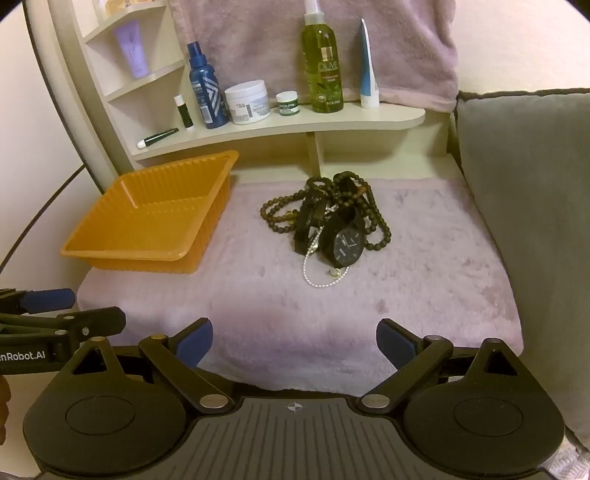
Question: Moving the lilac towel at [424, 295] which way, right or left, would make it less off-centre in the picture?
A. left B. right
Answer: A. left

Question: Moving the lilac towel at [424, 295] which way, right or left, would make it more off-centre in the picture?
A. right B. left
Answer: A. right

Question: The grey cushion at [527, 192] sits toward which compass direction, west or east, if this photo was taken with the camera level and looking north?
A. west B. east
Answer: B. east

